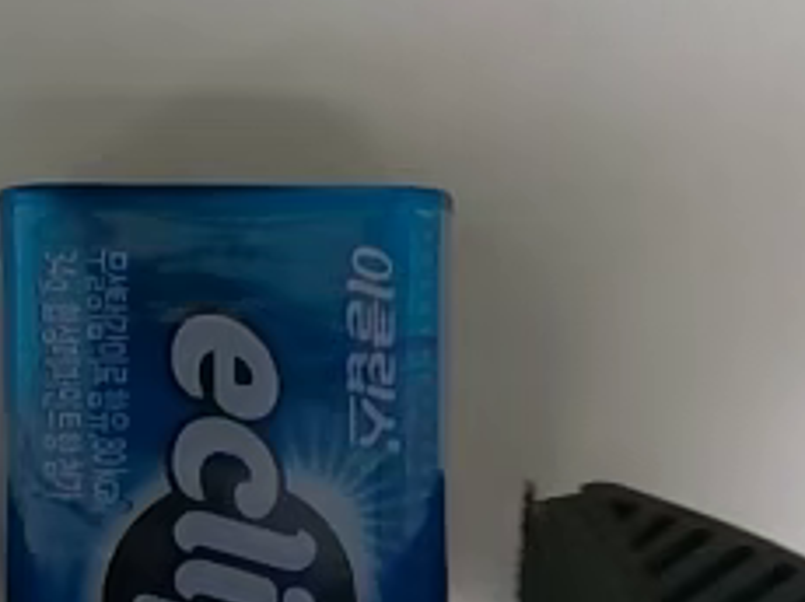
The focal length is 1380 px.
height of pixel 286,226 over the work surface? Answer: 0.037 meters
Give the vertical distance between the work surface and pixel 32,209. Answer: 0.037 meters
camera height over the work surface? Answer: 0.142 meters
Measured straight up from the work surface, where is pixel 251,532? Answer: 0.037 meters
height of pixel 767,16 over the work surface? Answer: 0.000 meters
